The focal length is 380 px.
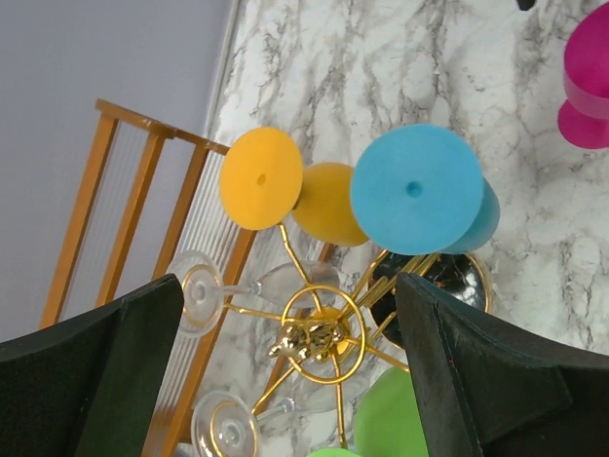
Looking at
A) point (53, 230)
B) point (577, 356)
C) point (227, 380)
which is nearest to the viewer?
point (577, 356)

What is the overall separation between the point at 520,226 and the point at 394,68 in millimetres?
282

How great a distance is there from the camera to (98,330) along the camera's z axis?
0.293 feet

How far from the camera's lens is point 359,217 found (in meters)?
0.231

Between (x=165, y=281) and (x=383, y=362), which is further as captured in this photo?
(x=383, y=362)

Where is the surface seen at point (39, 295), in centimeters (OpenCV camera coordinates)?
(-40.6, 10.3, 57.9)

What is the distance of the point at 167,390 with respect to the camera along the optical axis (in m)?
0.707

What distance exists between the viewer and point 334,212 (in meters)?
0.342

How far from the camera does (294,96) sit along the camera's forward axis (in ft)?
2.106

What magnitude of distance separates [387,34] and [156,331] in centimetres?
57.1

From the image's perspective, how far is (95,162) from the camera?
413 mm

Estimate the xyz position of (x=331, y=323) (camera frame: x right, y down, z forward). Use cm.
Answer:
(1.8, 6.2, 24.9)

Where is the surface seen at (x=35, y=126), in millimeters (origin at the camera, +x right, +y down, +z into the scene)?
(-371, -141, 525)

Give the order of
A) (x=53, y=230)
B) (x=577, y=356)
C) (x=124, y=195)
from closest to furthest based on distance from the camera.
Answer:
1. (x=577, y=356)
2. (x=124, y=195)
3. (x=53, y=230)

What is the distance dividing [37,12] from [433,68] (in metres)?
0.528

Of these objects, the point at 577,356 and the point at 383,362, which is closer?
the point at 577,356

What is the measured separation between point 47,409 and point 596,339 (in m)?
0.508

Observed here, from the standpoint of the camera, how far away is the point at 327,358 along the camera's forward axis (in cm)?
25.3

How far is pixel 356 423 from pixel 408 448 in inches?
1.97

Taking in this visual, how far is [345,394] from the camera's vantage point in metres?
0.555

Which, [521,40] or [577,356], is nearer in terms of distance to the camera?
[577,356]

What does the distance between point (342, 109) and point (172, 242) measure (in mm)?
322

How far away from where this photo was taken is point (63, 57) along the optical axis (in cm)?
53.4
